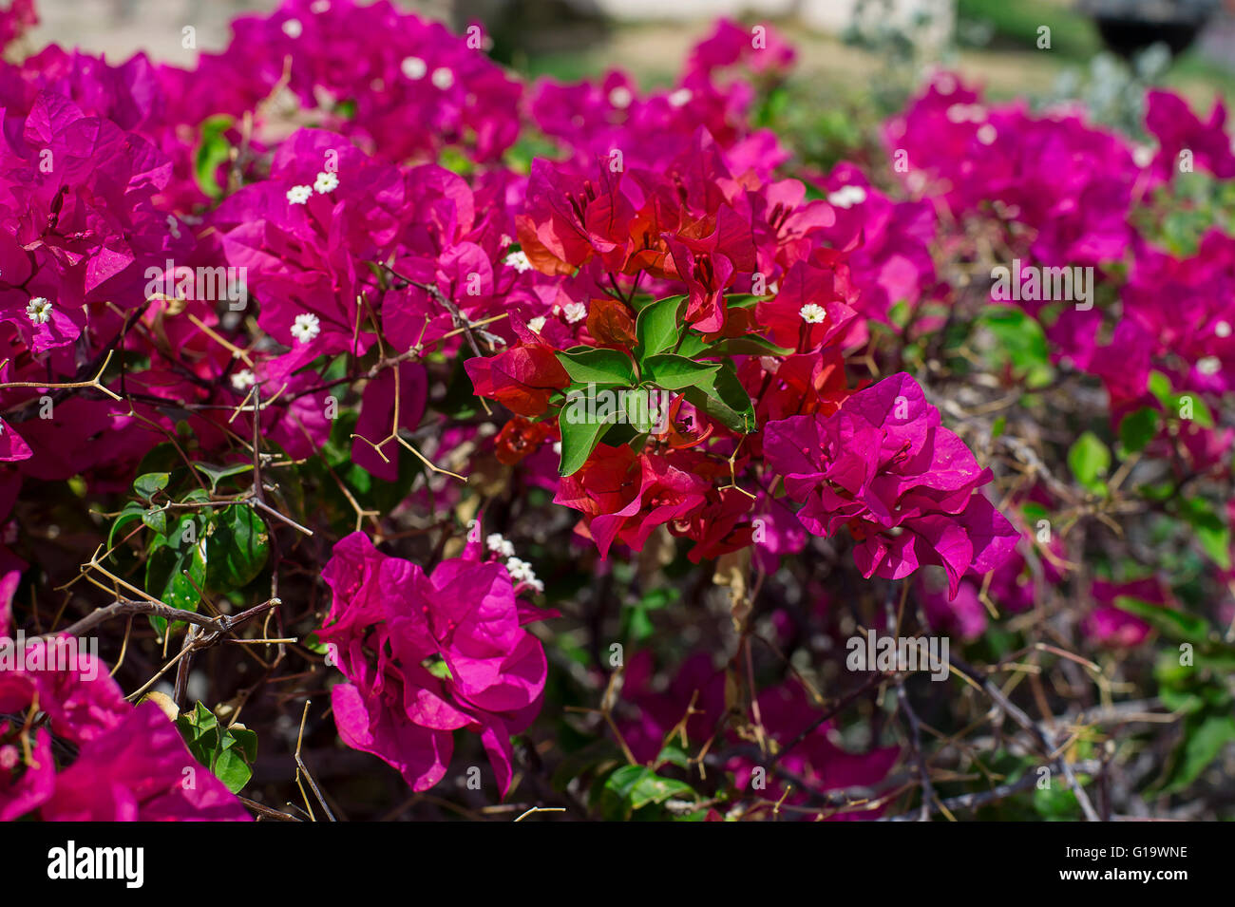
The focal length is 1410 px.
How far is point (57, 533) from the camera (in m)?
0.74
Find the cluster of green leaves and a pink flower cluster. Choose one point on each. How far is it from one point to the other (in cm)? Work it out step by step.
Cluster of green leaves: pixel (651, 373), depth ≈ 59.5 cm
Pink flower cluster: pixel (428, 658), depth ≈ 61.4 cm
Offset in the image plane ≈ 15.6 cm
Depth offset = 61.4 - 59.5 = 1.9 cm
Straight-line distance = √(offset in the image plane² + depth offset²) = √(15.6² + 1.9²) = 15.7 cm
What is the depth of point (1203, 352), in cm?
85.4
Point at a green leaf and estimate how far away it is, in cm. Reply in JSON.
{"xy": [176, 573], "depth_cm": 62.4}
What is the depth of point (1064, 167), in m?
0.88
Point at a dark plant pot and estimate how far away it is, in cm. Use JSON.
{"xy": [1145, 35], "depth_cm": 412.8}
